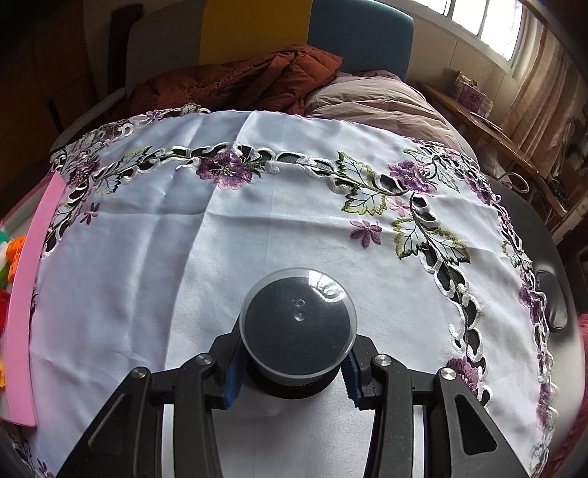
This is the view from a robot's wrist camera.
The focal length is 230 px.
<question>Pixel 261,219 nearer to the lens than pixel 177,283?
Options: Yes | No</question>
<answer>No</answer>
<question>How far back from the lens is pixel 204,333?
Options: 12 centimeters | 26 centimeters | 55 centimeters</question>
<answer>12 centimeters</answer>
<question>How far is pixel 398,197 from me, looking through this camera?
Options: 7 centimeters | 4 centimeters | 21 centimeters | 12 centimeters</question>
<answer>21 centimeters</answer>
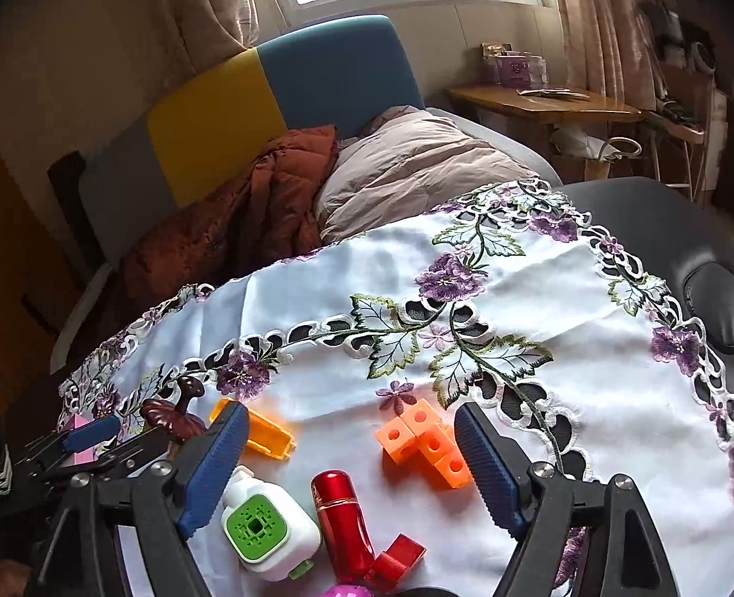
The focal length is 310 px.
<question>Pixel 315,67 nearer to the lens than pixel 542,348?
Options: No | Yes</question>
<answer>No</answer>
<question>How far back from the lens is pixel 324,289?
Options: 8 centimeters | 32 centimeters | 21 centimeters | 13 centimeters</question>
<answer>32 centimeters</answer>
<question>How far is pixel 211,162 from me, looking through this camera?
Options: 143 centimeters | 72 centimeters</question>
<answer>72 centimeters</answer>
